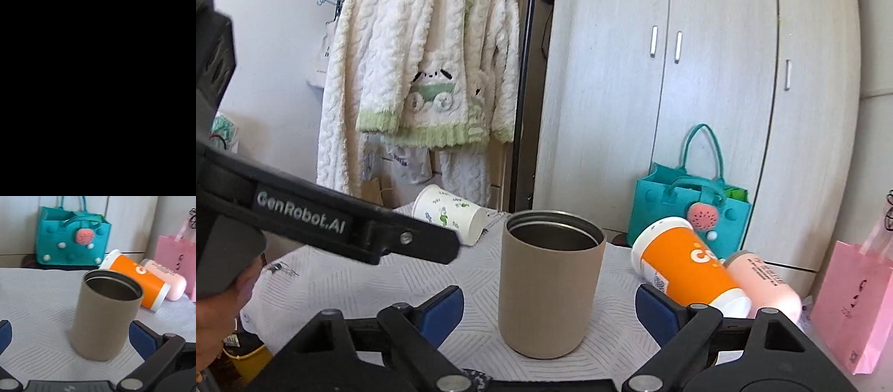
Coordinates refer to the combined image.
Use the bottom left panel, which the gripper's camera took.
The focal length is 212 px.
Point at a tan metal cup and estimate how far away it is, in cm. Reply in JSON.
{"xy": [105, 316], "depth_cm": 22.1}
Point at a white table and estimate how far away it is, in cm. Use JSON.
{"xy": [32, 303], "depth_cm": 35.6}
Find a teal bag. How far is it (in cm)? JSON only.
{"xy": [73, 239], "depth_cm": 82.2}
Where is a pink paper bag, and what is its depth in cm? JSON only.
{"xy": [182, 263], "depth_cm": 91.0}
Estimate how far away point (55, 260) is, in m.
0.863
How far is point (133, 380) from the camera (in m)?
0.061
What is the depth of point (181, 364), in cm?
8.3
